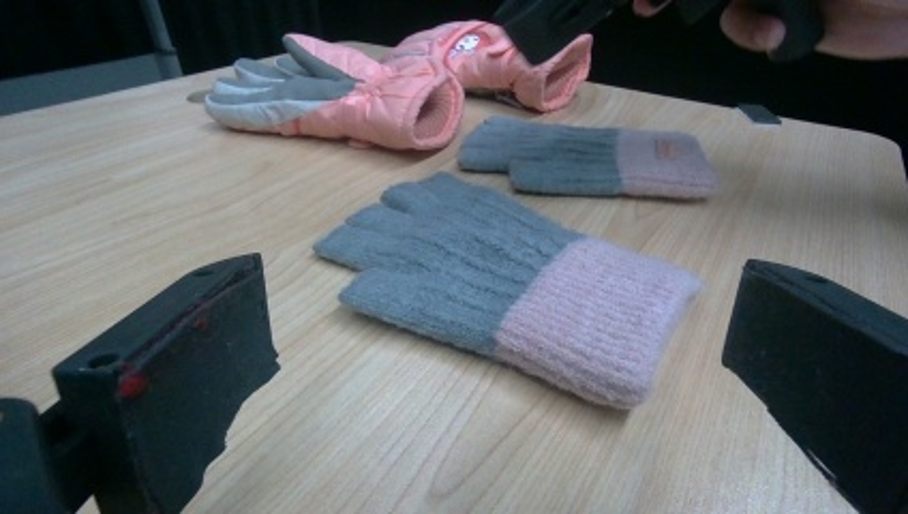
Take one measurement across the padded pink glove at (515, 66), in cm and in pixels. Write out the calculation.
Real size ≈ 18.3 cm
Edges: (393, 51), (585, 75)
Apparent size = √((585 - 393)² + (75 - 51)²) = 193 px
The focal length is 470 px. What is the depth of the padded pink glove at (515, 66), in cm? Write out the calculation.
Distance from the camera = focal length × real size / apparent size = 470 × 18.3 / 193 = 44.6 cm
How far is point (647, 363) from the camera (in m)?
0.146
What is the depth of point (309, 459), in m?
0.138
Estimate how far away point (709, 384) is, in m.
0.163
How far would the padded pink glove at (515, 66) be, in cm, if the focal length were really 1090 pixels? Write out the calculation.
Distance from the camera = focal length × real size / apparent size = 1090 × 18.3 / 193 = 103.4 cm
